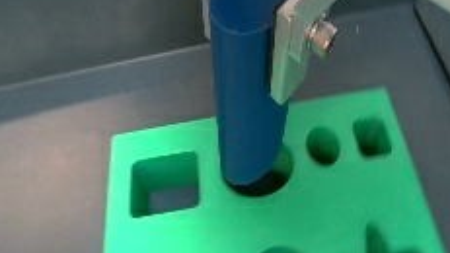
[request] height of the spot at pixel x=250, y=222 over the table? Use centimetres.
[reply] 4.9
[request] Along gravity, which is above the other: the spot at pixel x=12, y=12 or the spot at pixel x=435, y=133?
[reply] spot at pixel x=12, y=12
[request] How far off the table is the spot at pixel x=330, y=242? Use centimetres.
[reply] 4.9
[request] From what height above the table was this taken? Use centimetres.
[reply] 26.1
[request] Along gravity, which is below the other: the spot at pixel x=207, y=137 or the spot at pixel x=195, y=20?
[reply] spot at pixel x=195, y=20
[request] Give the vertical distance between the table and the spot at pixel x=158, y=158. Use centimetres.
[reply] 4.6
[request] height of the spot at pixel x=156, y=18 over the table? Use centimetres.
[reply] 3.3
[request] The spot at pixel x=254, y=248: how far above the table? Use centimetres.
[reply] 4.9
